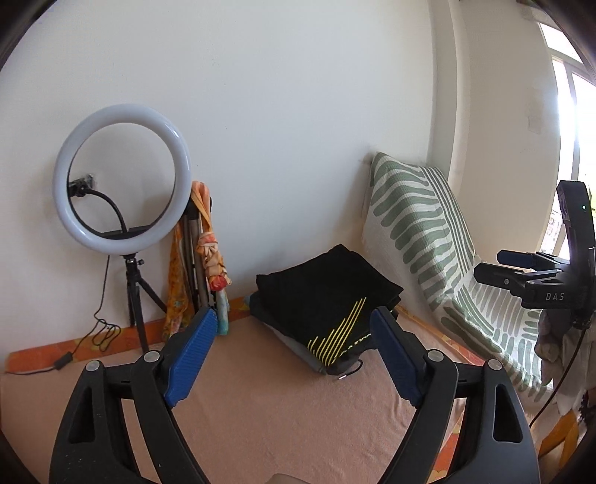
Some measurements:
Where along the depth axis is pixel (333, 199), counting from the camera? 678 millimeters
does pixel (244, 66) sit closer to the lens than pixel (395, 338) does No
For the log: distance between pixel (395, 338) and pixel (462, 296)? 881 millimeters
